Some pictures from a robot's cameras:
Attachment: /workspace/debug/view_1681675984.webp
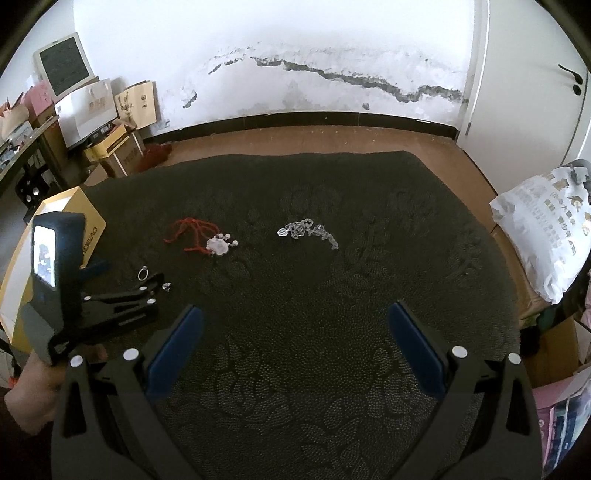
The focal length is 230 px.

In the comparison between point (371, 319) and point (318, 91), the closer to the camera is point (371, 319).
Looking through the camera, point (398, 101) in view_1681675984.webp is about 122.2 centimetres away.
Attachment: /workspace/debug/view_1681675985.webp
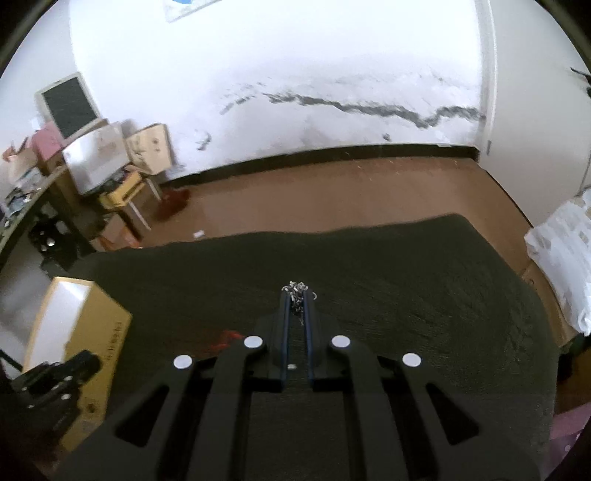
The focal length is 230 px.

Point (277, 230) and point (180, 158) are 103.7 centimetres apart.
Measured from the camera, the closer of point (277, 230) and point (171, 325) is point (171, 325).
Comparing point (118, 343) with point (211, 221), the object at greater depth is point (211, 221).
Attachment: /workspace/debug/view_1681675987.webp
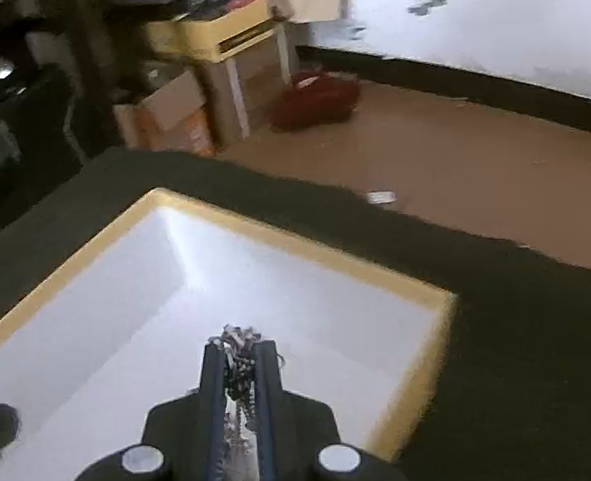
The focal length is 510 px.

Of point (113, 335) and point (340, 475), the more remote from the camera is point (113, 335).
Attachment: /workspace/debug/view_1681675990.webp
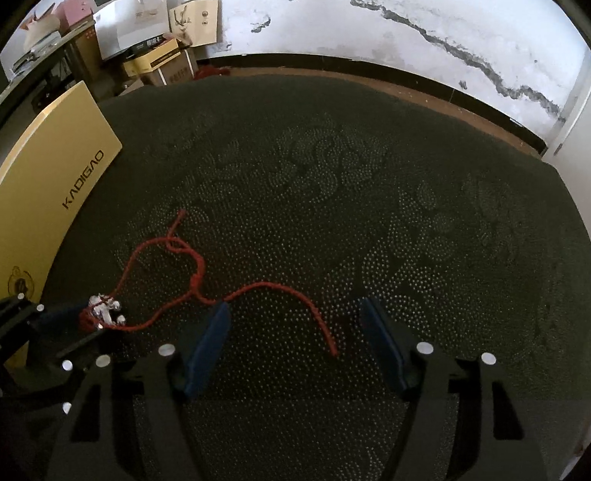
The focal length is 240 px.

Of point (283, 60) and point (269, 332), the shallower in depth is point (269, 332).
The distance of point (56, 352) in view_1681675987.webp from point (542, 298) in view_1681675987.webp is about 40.2 centimetres.
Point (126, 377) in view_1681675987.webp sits 38.9 centimetres from the camera.
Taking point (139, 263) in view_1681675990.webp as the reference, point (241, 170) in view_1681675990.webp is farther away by 3.2 centimetres.
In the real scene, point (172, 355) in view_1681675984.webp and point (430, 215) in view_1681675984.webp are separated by 35.1 centimetres, point to point.
